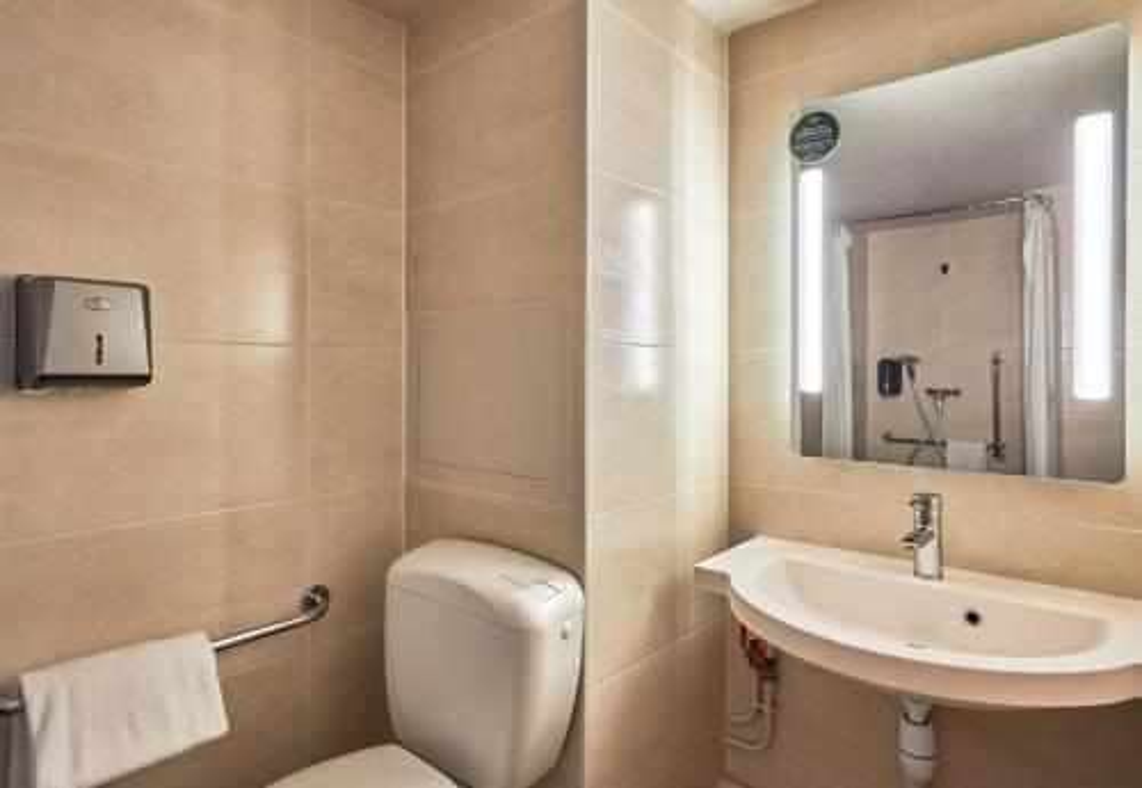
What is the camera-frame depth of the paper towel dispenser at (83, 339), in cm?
105.6
